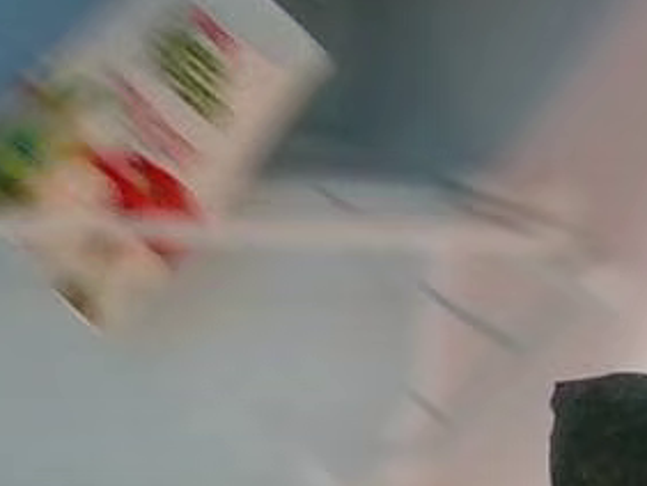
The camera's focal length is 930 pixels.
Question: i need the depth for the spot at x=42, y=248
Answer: 27.1 cm or so.

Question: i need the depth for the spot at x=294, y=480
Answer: 40.6 cm or so.

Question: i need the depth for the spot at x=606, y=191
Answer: 31.2 cm or so.

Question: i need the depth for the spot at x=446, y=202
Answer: 37.0 cm or so.

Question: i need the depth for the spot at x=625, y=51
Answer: 30.7 cm or so.

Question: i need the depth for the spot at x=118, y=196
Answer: 27.8 cm or so.

